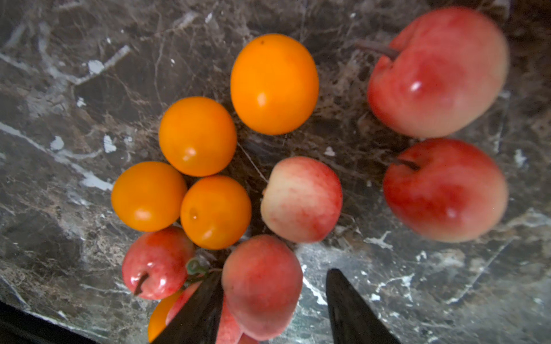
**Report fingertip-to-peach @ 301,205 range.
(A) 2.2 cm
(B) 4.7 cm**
B

